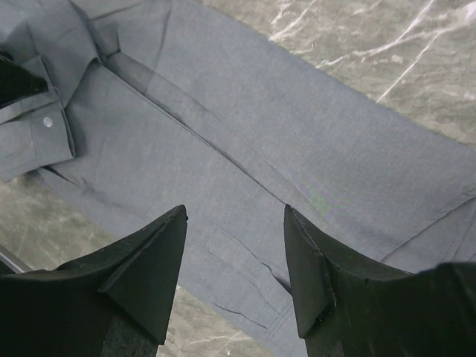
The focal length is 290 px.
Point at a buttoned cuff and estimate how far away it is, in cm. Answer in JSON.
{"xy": [35, 140], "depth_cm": 34.0}
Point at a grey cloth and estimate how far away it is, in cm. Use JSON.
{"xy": [194, 113], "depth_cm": 28.7}
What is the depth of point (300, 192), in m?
0.261
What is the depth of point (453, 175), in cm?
22.0
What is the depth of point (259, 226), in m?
0.276
